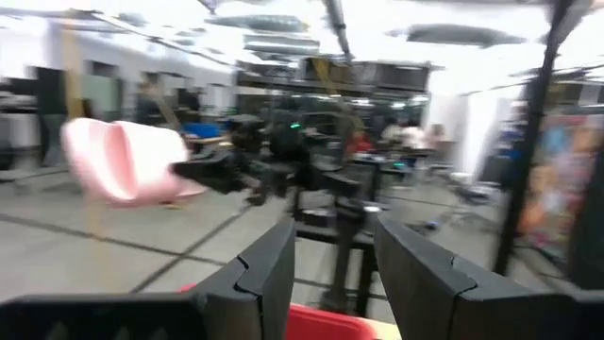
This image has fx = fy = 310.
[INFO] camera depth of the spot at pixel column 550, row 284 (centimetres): 325.4
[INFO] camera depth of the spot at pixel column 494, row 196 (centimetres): 480.8
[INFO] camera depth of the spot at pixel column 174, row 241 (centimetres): 333.5
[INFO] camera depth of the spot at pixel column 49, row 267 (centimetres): 260.3
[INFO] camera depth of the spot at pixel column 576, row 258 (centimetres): 292.1
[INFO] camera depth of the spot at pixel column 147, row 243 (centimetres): 321.6
